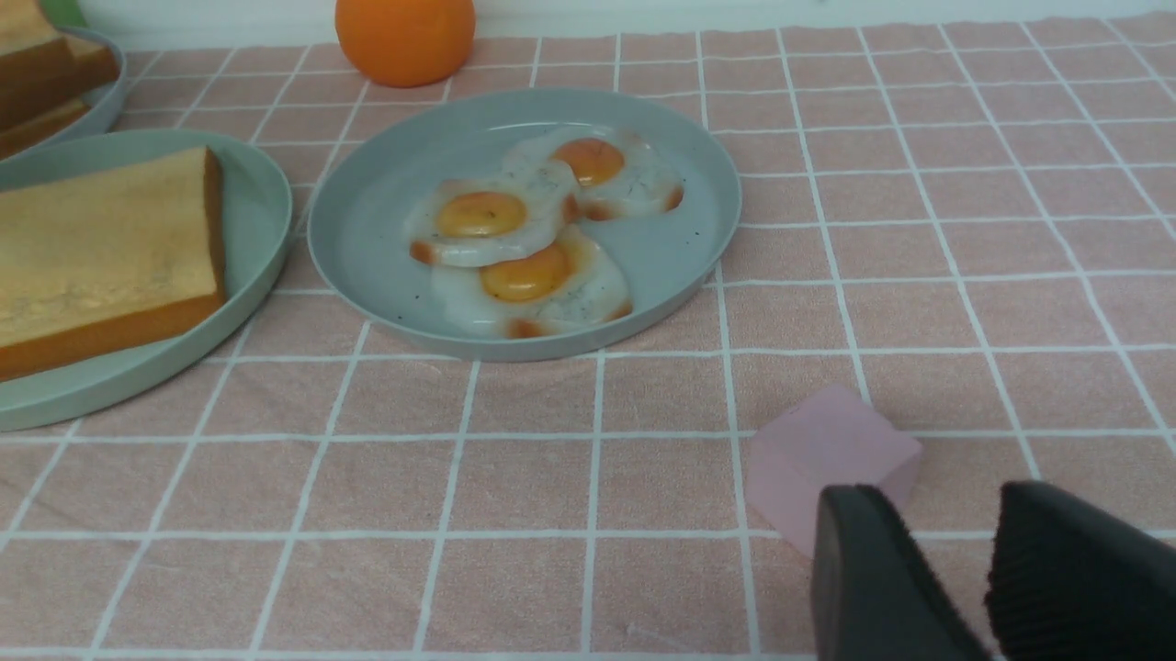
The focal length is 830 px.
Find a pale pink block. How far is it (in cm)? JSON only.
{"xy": [826, 459], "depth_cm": 23.4}
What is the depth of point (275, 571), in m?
0.258
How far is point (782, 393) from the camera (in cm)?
29.9
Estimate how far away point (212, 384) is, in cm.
31.7
